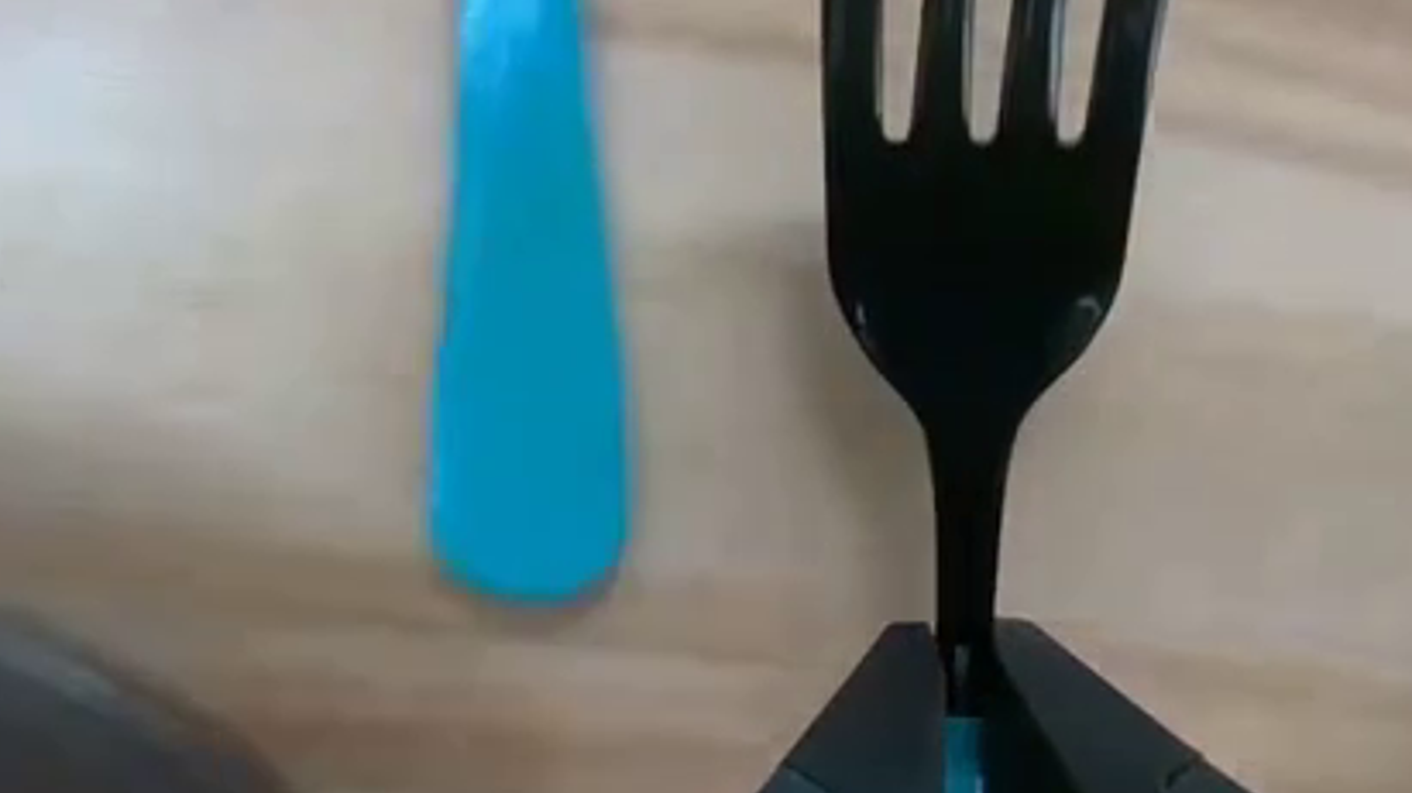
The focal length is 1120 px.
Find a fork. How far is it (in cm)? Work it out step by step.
Location: (973, 228)
Edges: (834, 275), (1119, 284)
Size in pixels = sqrt((1119 - 834)^2 + (284 - 275)^2) = 285 px
Physical size: about 2.4 cm
Distance = focal length * physical size / size in pixels = 1120 * 2.4 / 285 = 9.4 cm
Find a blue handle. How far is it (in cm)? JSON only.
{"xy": [530, 389], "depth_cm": 11.1}
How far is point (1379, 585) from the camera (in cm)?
11.9
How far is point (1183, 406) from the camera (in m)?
0.11
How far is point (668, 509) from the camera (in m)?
0.12
